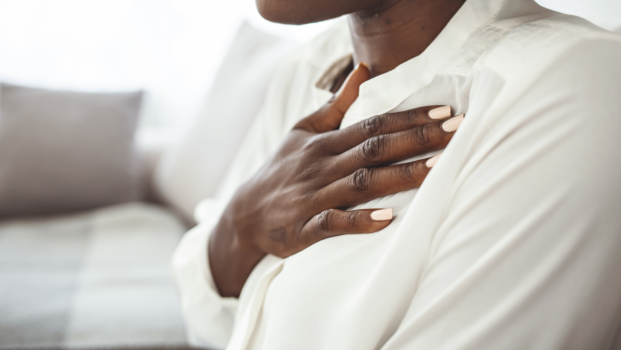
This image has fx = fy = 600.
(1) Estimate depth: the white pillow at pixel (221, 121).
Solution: The white pillow at pixel (221, 121) sits about 1.173 meters away.
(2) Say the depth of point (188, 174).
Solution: It's about 1.249 meters away.
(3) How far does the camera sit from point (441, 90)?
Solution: It's 0.558 meters away.
